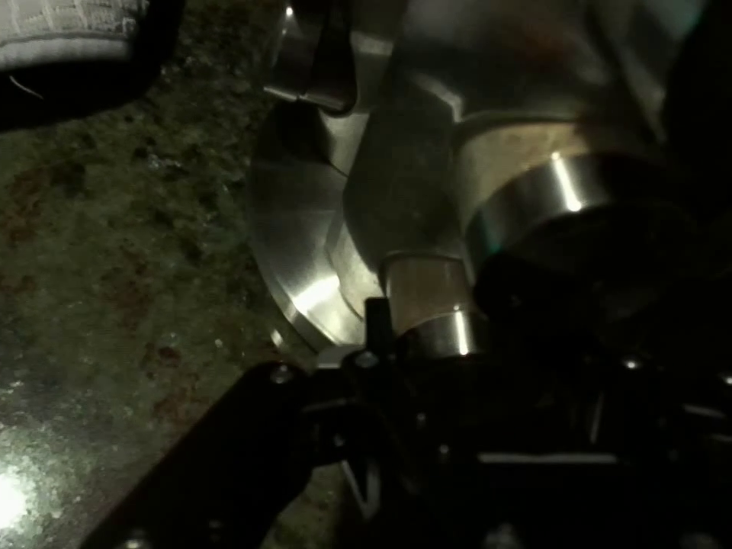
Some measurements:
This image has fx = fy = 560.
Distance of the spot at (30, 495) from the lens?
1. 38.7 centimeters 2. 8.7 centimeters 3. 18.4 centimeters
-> 3
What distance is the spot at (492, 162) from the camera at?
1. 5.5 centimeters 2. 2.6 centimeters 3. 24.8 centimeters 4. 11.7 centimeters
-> 4
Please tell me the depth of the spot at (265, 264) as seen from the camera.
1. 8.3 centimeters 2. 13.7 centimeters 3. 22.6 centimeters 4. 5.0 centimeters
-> 3
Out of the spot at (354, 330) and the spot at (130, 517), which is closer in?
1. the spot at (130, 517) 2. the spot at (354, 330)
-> 1
